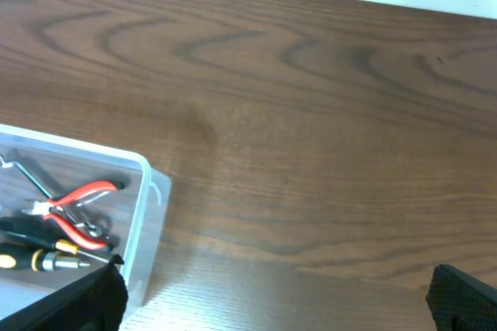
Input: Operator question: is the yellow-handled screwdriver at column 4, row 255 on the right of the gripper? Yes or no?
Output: No.
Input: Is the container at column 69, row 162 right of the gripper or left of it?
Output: left
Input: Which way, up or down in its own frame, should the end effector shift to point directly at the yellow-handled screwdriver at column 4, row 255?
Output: down
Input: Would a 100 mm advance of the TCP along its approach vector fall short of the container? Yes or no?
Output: Yes.
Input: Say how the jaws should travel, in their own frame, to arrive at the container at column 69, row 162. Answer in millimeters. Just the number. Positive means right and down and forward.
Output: -259, 78, 293
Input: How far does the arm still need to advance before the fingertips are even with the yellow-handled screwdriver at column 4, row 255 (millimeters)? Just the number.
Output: 212
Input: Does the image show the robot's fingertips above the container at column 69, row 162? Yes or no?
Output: No.
